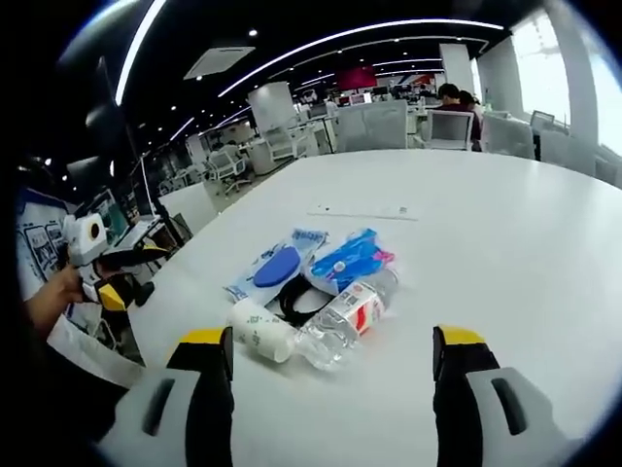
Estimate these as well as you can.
Find which of the spot at pixel (465,280) and the spot at pixel (379,127) lies farther from the camera.
1) the spot at pixel (379,127) 2) the spot at pixel (465,280)
1)
Any idea how far the spot at pixel (379,127) is from the spot at pixel (394,131)?
1) 6.1 centimetres 2) 2.7 centimetres 3) 4.1 centimetres 4) 9.1 centimetres
4)
How far does the spot at pixel (261,172) lie from the point of view of this shot?
1) 772.7 centimetres 2) 418.5 centimetres
2)
